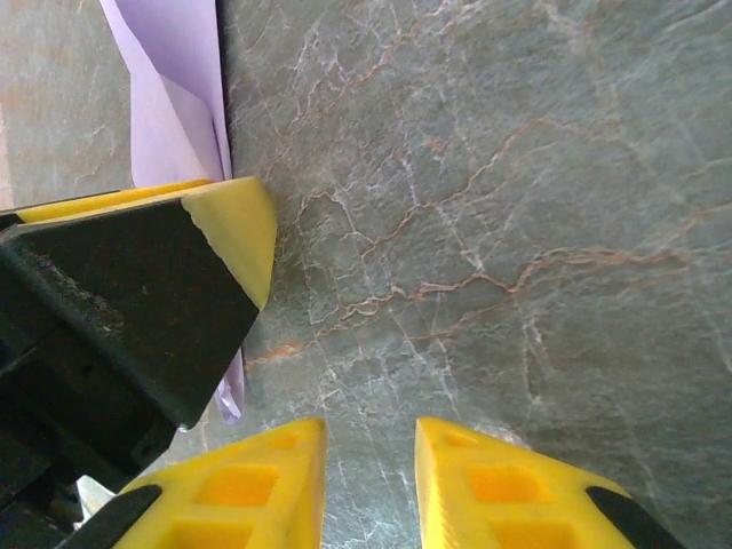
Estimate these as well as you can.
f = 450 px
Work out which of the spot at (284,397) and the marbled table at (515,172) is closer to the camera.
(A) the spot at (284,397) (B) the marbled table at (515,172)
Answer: (B) the marbled table at (515,172)
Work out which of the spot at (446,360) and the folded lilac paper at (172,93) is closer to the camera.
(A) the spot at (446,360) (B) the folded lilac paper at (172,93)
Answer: (A) the spot at (446,360)
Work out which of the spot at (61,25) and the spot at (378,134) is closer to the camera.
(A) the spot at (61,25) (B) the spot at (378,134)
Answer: (B) the spot at (378,134)
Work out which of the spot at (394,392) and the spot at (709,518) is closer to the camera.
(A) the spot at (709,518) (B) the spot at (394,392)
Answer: (A) the spot at (709,518)
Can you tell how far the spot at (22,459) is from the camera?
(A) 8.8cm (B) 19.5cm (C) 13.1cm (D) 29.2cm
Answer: (A) 8.8cm
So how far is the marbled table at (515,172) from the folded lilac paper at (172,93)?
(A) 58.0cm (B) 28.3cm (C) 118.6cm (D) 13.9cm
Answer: (D) 13.9cm
